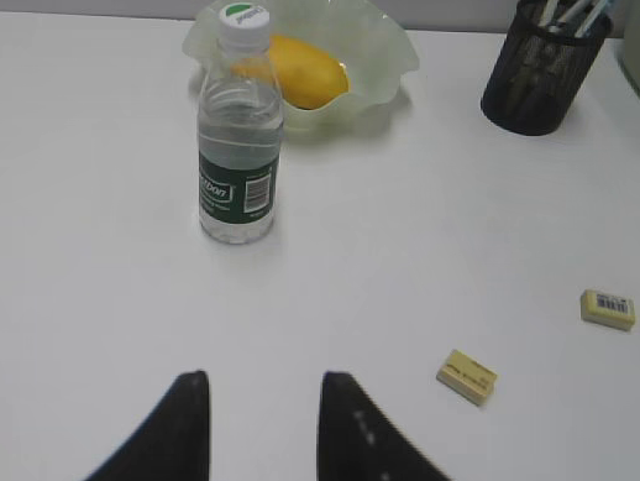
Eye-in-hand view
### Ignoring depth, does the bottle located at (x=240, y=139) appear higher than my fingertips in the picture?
Yes.

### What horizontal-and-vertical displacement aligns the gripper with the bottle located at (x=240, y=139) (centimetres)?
Left 1.1 cm and up 0.3 cm.

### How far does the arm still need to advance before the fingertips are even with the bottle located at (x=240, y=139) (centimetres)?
Approx. 29.6 cm.

